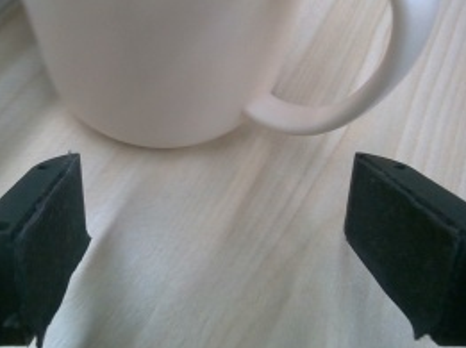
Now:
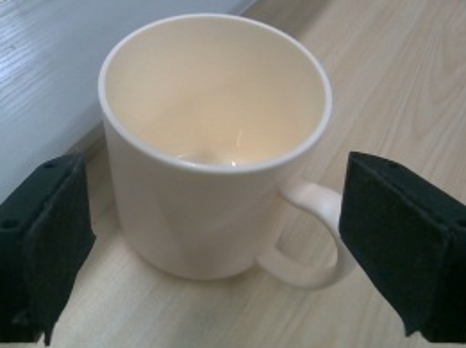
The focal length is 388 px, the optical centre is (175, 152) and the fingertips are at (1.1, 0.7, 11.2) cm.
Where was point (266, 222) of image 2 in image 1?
[269, 30]
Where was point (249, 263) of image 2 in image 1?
[234, 117]
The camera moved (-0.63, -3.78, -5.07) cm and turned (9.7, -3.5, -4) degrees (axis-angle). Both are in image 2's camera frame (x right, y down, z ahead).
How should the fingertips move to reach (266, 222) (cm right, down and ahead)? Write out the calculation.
Match in image 1: (269, 30)
Lens distortion: small
Corrected for the turn = (269, 30) rotated by (-9.7, 3.5, 4) degrees = (297, 105)
Disparity in y = 105 - 222 = -117 px
Pixels from centre = 105 - 152 = -47 px
Depth = (focal length * move down - pixels from centre * move ahead) / disparity = (388 * (-3.78) - (-47) * (-5.07)) / (-117) = (-1466.64 - 238.29) / (-117) = -1704.93 / (-117) = 14.6 cm
Right of the camera = (x - centre x) * depth / focal length = (266 - 175) * 14.6 / 388 = 3.4 cm
Down from the camera = (y - centre y) * depth / focal length = (222 - 152) * 14.6 / 388 = 2.6 cm
From the fingertips = (right, down, depth) - fingertips = (3.4, 2.6, 14.6) - (1.1, 0.7, 11.2) = (2.3, 1.9, 3.4) cm
If I closed now, would that point be between the fingertips? no
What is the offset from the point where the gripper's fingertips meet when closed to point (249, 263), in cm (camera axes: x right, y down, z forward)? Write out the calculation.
Match in image 1: (234, 117)
Lens distortion: small
Corrected for the turn = (234, 117) rotated by (-9.7, 3.5, 4) degrees = (259, 188)
Disparity in y = 188 - 263 = -75 px
Pixels from centre = 188 - 152 = 36 px
Depth = (focal length * move down - pixels from centre * move ahead) / disparity = (388 * (-3.78) - 36 * (-5.07)) / (-75) = (-1466.64 - (-182.52)) / (-75) = -1284.12 / (-75) = 17.1 cm
Right of the camera = (x - centre x) * depth / focal length = (249 - 175) * 17.1 / 388 = 3.3 cm
Down from the camera = (y - centre y) * depth / focal length = (263 - 152) * 17.1 / 388 = 4.9 cm
From the fingertips = (right, down, depth) - fingertips = (3.3, 4.9, 17.1) - (1.1, 0.7, 11.2) = (2.2, 4.2, 5.9) cm
If I closed now, would that point be between the fingertips? no
